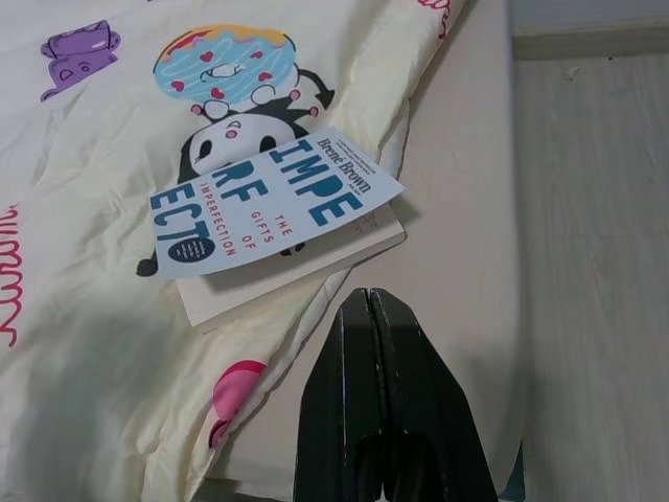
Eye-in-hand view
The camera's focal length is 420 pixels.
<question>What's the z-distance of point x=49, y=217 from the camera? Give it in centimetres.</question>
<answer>38.1</answer>
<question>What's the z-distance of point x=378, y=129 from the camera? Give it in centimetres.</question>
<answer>40.4</answer>
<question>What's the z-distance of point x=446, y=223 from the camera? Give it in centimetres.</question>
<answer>38.9</answer>
